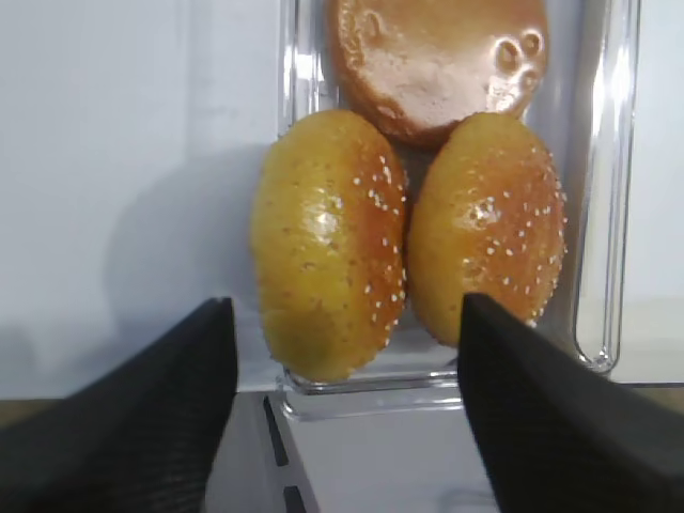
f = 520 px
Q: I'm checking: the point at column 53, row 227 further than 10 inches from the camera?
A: no
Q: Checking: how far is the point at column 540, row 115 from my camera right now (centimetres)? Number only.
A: 24.9
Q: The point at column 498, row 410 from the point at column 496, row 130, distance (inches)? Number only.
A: 4.6
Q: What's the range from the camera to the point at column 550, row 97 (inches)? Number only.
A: 9.8
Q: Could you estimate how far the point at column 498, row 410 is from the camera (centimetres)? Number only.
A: 9.8
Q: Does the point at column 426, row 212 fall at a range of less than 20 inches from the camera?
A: yes
